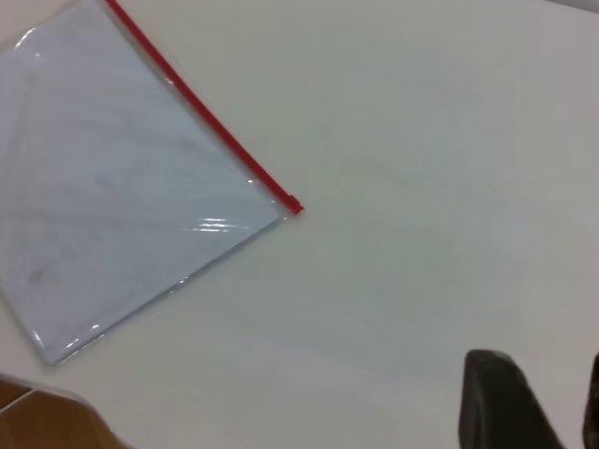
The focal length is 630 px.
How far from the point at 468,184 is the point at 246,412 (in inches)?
11.24

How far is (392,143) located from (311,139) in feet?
0.251

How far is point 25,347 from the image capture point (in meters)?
0.465

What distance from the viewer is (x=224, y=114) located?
593mm

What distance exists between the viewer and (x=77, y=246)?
509 millimetres

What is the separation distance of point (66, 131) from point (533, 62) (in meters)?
0.474

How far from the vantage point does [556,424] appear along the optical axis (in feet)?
1.533

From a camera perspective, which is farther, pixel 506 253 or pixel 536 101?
pixel 536 101

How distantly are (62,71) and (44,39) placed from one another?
0.156 ft

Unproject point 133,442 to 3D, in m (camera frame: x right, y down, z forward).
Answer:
(-0.114, 0.150, 0.437)

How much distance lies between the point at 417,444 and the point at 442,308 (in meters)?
0.111

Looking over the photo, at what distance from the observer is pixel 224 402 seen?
45.5 centimetres

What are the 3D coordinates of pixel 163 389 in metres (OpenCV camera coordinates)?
(-0.098, 0.120, 0.457)

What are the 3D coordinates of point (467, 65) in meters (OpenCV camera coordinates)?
(0.175, -0.166, 0.655)

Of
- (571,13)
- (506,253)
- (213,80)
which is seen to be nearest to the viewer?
(506,253)

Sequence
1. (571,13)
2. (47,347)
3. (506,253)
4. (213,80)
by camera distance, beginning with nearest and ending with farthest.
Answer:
(47,347) < (506,253) < (213,80) < (571,13)

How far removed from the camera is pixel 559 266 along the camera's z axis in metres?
0.539

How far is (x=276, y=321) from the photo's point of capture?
0.490 m

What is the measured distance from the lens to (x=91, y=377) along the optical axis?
45.7 cm

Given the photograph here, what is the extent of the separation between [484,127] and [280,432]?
1.153ft

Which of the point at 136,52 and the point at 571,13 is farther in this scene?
the point at 571,13

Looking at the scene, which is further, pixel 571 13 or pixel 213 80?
pixel 571 13

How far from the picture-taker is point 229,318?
48.8cm
